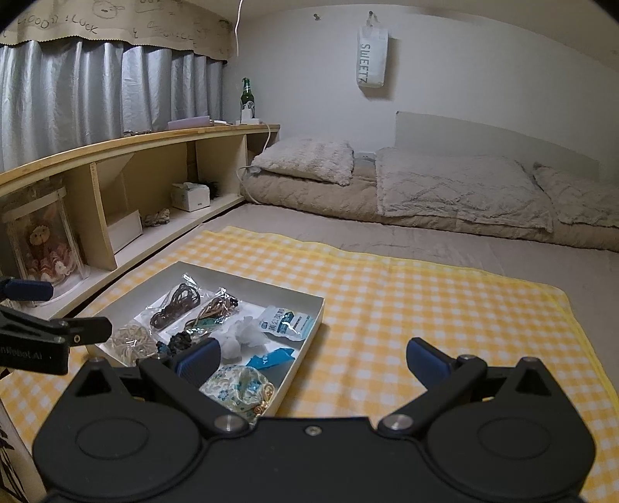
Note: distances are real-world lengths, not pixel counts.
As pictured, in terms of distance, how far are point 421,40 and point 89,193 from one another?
4.464 ft

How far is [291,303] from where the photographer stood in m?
0.493

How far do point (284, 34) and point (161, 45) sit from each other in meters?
0.600

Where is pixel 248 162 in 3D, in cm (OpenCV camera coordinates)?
(-27.1, -41.6, 106.0)

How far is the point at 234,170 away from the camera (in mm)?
1059

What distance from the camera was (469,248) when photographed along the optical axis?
30.73 inches

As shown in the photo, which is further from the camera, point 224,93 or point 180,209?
point 224,93

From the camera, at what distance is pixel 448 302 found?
53.6cm

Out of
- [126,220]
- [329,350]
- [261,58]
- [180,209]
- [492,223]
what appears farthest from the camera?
[261,58]

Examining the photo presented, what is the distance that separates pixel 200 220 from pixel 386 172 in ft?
2.214

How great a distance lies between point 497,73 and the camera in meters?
0.890

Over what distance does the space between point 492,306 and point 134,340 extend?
2.123 feet

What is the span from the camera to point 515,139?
3.303 ft

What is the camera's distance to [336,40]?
3.330ft

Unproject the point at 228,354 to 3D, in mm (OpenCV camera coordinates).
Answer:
(-121, 117, 370)

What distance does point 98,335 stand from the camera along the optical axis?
0.329 feet

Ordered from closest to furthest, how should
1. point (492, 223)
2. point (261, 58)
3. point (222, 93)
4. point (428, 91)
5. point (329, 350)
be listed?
point (329, 350), point (492, 223), point (428, 91), point (261, 58), point (222, 93)

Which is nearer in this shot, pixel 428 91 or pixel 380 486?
pixel 380 486

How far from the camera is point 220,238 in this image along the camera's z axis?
2.483ft

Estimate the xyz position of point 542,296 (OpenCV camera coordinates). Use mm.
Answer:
(530, 65, 527)

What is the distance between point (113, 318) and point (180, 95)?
1.050 meters

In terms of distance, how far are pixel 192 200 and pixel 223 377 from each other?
2.468ft

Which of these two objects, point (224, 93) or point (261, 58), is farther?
point (224, 93)
